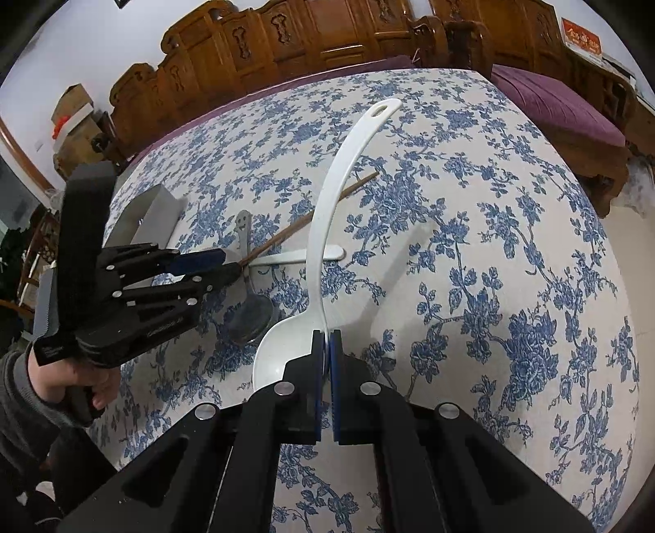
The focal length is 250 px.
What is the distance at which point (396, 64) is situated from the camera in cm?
71.8

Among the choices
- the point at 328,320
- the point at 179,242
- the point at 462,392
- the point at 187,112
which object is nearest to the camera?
the point at 462,392

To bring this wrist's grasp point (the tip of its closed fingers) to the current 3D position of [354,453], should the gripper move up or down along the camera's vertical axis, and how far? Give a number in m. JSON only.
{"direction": "down", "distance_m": 0.076}

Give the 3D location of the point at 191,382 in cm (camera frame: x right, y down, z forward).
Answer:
(-12.1, 9.5, 18.9)

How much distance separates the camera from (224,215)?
0.290 meters

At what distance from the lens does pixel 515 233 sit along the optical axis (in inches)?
6.67

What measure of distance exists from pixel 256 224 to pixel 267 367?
6.64 inches

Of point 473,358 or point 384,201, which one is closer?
point 473,358

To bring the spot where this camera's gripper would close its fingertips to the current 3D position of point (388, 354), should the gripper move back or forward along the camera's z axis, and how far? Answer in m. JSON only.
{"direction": "forward", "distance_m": 0.030}

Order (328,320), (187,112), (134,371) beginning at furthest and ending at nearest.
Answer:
(187,112) → (134,371) → (328,320)

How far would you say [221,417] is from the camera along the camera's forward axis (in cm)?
6.6

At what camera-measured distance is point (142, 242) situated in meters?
0.260

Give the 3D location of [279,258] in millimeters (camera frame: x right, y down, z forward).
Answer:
(-41, -16, 221)

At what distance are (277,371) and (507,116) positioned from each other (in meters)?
0.441

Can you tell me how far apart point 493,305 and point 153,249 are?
0.281 metres

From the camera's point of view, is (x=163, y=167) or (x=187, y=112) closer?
(x=163, y=167)

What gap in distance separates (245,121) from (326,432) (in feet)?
1.853

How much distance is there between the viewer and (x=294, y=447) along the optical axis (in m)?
0.143

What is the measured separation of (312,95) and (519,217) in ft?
1.506

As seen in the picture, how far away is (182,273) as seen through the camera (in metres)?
0.187

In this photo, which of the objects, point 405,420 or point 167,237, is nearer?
point 405,420

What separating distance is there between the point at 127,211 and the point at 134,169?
56.7 cm

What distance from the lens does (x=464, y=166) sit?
21.9 cm

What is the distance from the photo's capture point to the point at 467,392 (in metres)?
0.130

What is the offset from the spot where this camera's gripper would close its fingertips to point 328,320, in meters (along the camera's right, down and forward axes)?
(0.001, -0.005, 0.055)

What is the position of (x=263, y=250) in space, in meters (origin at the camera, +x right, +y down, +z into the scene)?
(-0.060, -0.025, 0.235)

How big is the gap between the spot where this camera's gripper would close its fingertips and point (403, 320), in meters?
0.065
